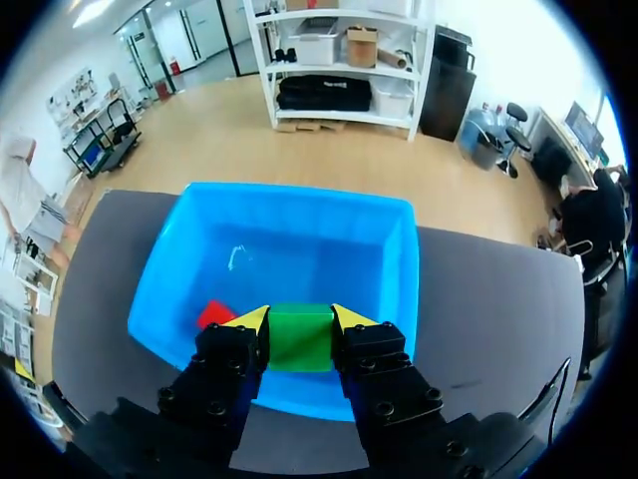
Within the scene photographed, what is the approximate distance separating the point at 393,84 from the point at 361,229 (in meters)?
1.637

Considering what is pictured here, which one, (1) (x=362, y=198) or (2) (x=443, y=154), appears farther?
(2) (x=443, y=154)

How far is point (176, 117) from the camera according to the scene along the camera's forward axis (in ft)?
6.657

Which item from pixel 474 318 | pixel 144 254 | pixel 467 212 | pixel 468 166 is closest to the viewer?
pixel 474 318

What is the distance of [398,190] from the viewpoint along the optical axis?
3.749ft

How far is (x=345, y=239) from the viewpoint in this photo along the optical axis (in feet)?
0.719

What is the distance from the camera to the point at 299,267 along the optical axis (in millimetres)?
217

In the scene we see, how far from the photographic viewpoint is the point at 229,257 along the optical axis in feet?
0.747

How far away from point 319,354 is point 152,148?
101.62 inches

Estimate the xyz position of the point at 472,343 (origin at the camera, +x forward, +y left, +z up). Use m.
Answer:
(0.152, -0.177, -0.120)

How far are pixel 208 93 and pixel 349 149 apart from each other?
2.391 m

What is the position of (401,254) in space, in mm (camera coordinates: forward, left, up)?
(152, -72, -17)

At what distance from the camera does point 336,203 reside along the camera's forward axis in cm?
17.6

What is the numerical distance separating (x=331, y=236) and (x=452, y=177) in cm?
141.0

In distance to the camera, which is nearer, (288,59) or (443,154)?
(288,59)

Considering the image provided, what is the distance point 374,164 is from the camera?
126.3 centimetres

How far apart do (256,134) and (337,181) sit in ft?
2.747

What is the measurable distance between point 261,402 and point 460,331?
0.201 meters

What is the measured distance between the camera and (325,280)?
8.19 inches

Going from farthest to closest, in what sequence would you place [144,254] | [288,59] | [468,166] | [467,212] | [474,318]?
[468,166] → [288,59] → [467,212] → [144,254] → [474,318]

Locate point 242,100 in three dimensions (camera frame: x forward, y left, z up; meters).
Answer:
(1.948, 0.728, 1.484)

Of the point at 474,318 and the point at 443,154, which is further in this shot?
the point at 443,154

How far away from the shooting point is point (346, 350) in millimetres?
73
